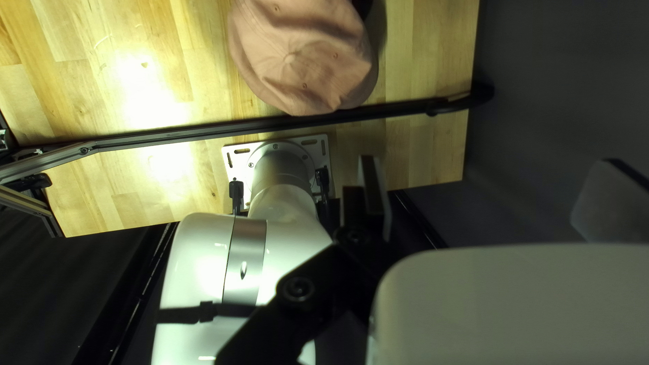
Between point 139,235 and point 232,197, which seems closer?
point 232,197

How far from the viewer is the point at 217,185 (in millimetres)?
663

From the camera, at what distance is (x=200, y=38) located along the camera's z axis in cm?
55.3

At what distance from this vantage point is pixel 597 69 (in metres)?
0.403

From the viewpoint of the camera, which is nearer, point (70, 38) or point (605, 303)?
point (605, 303)

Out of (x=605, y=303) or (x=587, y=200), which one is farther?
(x=587, y=200)

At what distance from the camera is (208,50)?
56.2cm

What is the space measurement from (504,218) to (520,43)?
290mm

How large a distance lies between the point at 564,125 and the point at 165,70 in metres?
0.582

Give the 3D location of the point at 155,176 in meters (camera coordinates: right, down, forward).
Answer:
(-0.302, -0.018, 0.641)

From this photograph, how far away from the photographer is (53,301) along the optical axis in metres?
1.019

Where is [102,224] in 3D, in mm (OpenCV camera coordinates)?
(-416, 71, 669)

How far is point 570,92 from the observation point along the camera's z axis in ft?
1.466

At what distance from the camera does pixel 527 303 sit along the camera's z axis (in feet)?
0.213

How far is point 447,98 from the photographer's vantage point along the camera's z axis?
643 millimetres

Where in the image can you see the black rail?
(254, 127)

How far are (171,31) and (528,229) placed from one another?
0.637 metres

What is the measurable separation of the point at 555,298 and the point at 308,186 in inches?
17.77
